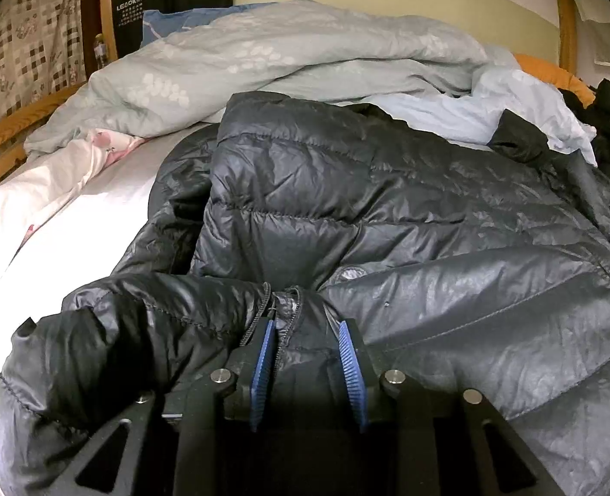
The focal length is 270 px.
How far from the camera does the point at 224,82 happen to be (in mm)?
423

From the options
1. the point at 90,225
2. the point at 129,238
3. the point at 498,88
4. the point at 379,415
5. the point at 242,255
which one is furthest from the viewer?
the point at 498,88

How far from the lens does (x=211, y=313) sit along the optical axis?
0.357 ft

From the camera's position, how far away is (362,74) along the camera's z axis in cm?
43.7

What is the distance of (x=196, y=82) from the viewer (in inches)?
16.48

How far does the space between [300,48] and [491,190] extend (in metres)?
0.433

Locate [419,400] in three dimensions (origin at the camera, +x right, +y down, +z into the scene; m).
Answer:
(0.031, 0.041, 0.058)

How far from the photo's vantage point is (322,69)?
44.1cm

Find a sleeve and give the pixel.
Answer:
(90, 337)

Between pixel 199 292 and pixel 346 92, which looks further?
pixel 346 92

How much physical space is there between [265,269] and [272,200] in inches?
1.51

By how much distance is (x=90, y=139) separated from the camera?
37.5 cm

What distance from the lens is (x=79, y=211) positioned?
10.32 inches

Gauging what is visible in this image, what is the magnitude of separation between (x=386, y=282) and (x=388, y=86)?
0.468 metres

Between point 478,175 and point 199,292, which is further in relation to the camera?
point 478,175

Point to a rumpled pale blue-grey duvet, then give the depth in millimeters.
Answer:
[262, 61], 412 millimeters

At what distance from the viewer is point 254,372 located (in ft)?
0.248

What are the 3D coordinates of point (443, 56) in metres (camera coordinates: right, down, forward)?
(0.333, -0.466, 0.452)

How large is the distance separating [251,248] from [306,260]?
31mm
